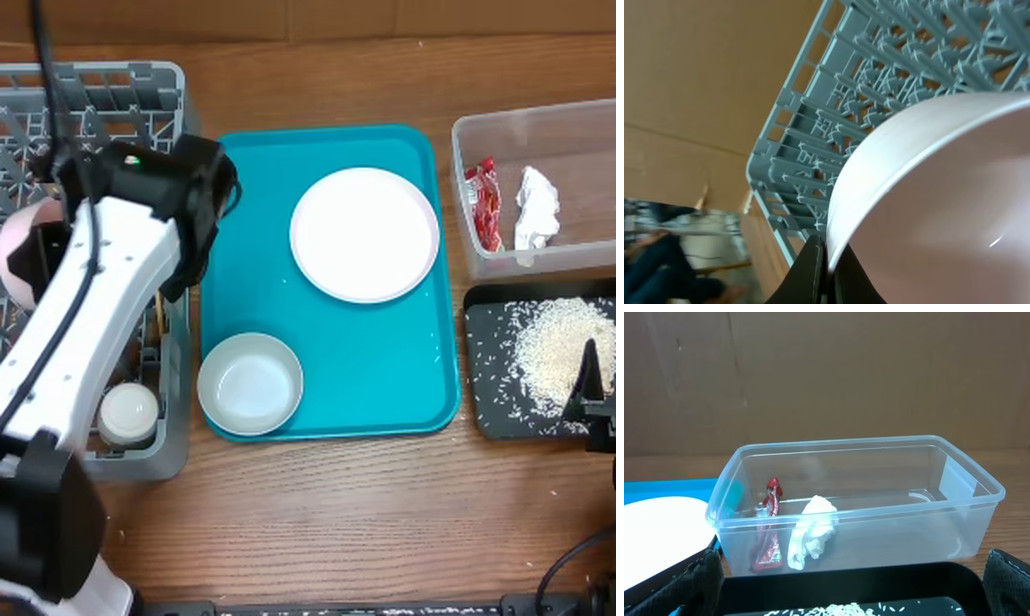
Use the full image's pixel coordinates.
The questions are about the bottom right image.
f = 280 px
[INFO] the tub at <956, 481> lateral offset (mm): 150 to the right
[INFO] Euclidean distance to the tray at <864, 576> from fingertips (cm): 19.3
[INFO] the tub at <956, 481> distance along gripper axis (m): 0.280
